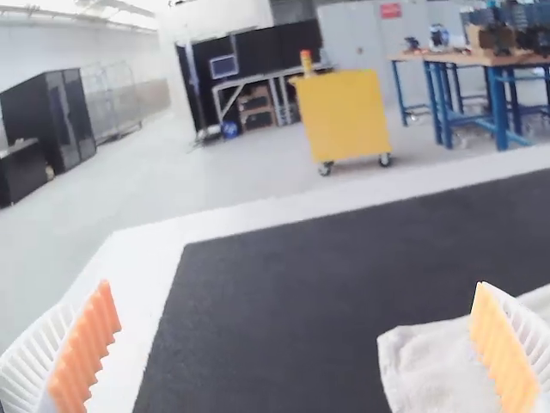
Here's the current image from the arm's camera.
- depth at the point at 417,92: 619.7 centimeters.
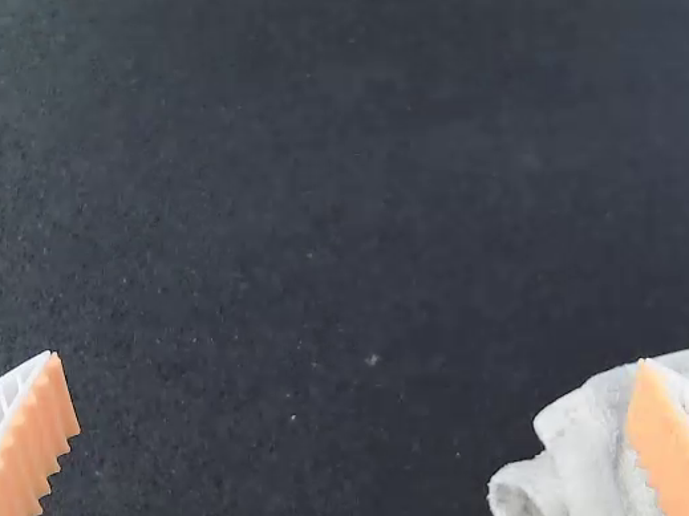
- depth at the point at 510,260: 28.4 centimeters.
